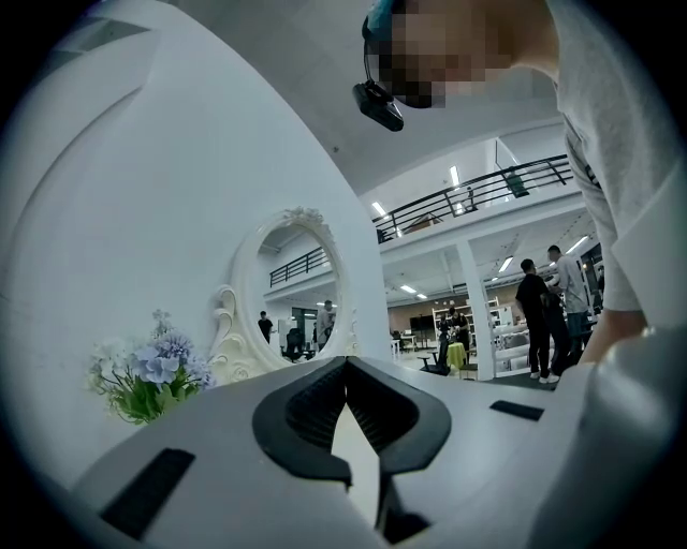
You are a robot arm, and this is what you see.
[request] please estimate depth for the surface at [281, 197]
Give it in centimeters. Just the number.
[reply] 57.7
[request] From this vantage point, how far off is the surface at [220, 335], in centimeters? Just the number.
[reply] 34.0
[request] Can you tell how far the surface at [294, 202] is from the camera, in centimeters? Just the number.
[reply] 62.6
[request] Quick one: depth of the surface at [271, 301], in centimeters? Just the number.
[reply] 49.1
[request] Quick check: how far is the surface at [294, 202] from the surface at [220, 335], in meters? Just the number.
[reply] 0.555
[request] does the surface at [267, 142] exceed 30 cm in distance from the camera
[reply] yes
